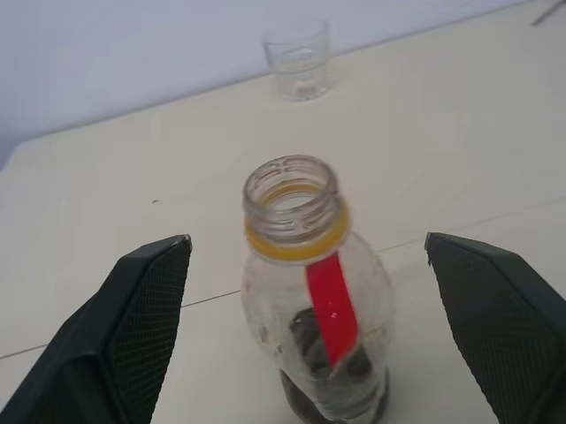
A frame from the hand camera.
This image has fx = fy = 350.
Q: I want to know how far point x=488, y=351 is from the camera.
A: 7.3 cm
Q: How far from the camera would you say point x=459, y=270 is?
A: 8.5 cm
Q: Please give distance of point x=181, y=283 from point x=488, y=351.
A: 7.4 cm
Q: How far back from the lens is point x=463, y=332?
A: 8.3 cm
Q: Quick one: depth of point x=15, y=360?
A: 30.6 cm
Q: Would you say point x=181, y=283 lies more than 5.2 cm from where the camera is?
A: yes
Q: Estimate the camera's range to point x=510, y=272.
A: 6.9 cm
